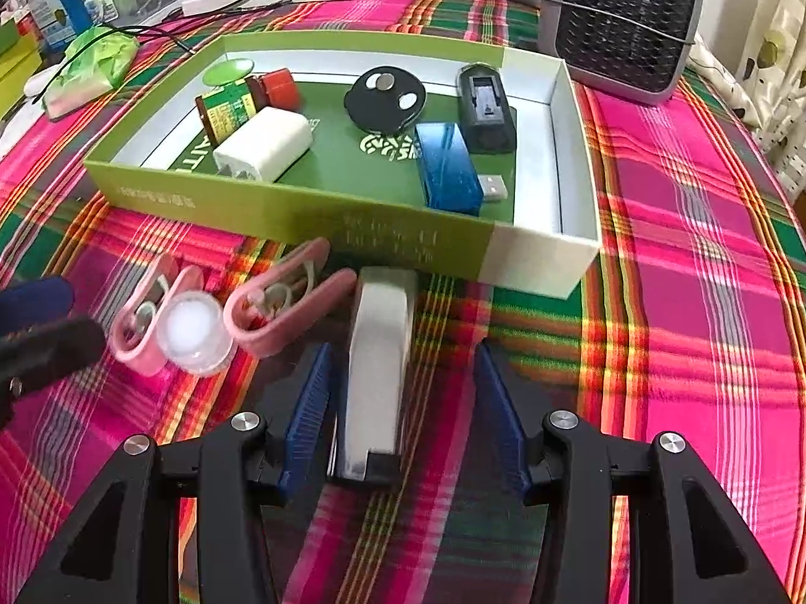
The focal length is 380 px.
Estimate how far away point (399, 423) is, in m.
0.107
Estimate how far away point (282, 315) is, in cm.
11.7
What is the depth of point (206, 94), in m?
0.173
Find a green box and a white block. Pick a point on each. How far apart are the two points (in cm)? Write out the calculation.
Green box: pixel (304, 209), depth ≈ 13.0 cm
White block: pixel (378, 363), depth ≈ 11.5 cm
Offset in the image plane ≈ 5.7 cm
Depth offset = 13.0 − 11.5 = 1.5 cm
Straight-line distance = √(offset in the image plane² + depth offset²) = √(5.7² + 1.5²) = 5.9 cm
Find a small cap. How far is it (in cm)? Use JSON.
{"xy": [195, 330], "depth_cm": 11.3}
